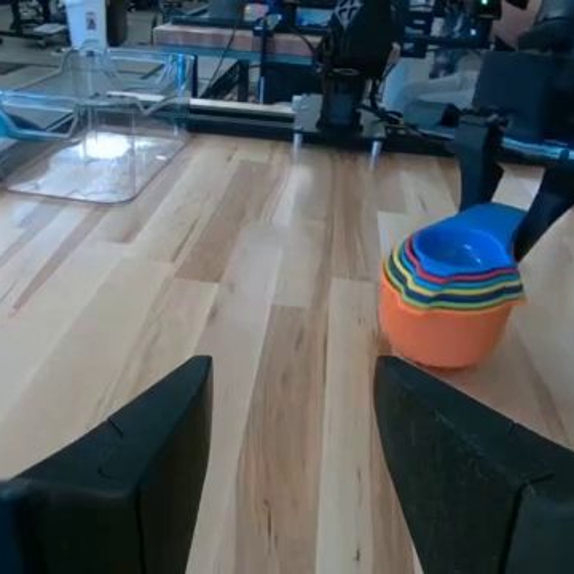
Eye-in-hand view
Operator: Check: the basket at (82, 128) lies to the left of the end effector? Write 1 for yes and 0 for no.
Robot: 1
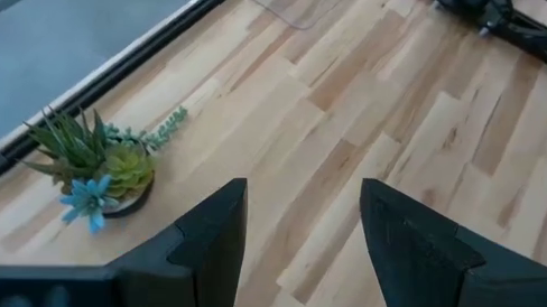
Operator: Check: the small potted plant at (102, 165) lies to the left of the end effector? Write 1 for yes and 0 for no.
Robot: 1
